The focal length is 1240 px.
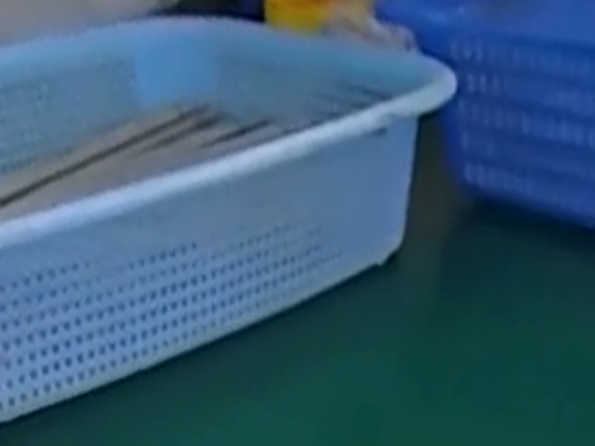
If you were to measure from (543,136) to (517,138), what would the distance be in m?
0.016

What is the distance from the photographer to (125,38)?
627mm

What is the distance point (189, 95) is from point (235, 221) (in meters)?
0.177

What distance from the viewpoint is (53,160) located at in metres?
0.601

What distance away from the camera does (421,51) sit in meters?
0.591

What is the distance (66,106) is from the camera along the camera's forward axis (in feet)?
2.000

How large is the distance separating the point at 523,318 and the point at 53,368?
0.817 ft

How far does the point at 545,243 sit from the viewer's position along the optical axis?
1.987 feet

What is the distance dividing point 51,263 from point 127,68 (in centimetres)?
21.2

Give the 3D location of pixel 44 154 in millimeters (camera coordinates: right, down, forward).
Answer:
(-122, -33, 601)

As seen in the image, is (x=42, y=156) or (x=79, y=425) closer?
(x=79, y=425)

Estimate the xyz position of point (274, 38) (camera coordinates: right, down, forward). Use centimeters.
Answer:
(-1.2, -9.4, 64.3)

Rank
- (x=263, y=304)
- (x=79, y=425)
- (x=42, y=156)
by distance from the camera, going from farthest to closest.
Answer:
(x=42, y=156) → (x=263, y=304) → (x=79, y=425)

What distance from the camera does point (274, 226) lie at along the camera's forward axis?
0.503m

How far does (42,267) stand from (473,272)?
0.828 ft

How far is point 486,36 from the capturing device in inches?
22.55

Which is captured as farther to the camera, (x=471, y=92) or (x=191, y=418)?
(x=471, y=92)

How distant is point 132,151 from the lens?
610 mm

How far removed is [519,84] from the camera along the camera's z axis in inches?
22.60

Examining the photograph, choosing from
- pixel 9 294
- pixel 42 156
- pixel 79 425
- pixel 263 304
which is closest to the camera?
pixel 9 294

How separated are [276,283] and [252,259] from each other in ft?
0.099

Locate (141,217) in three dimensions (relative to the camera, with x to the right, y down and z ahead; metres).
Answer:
(-0.057, -0.002, 0.449)

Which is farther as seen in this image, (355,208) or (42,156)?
(42,156)
